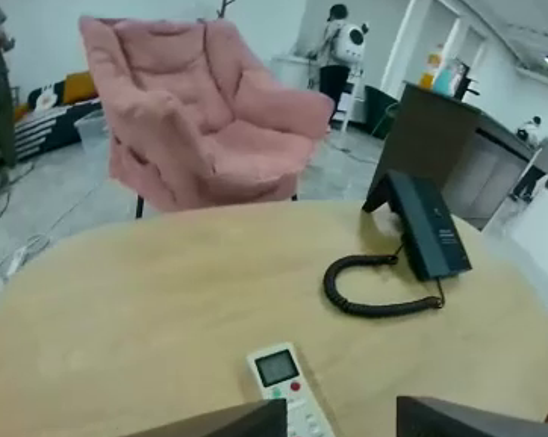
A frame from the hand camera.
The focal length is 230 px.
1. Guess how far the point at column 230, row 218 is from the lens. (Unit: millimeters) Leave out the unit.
365
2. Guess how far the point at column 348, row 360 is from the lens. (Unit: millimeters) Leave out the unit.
180
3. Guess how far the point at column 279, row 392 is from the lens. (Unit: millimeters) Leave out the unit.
140
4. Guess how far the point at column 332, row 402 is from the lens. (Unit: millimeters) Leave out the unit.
146
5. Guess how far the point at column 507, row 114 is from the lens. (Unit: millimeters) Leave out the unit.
3262
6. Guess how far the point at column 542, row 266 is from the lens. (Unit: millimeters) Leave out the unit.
1118
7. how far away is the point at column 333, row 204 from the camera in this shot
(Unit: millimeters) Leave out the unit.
430
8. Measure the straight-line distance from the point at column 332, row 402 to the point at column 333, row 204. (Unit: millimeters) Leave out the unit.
344
